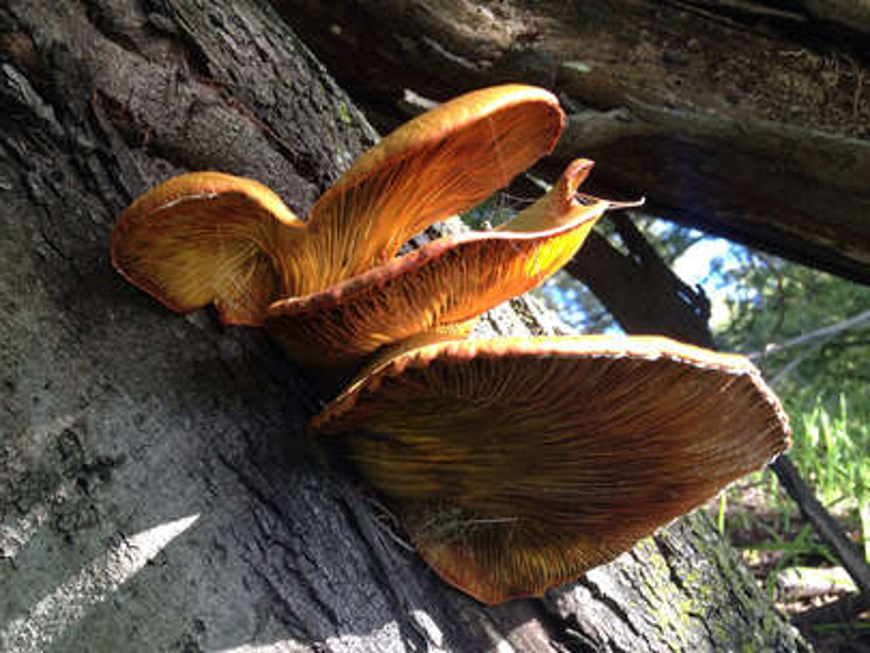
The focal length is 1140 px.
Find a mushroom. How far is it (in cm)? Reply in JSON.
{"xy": [447, 396], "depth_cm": 31.8}
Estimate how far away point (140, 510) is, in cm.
30.9
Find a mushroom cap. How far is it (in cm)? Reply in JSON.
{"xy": [548, 447], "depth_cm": 33.1}
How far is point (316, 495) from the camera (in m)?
0.341
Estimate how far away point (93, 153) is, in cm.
33.3
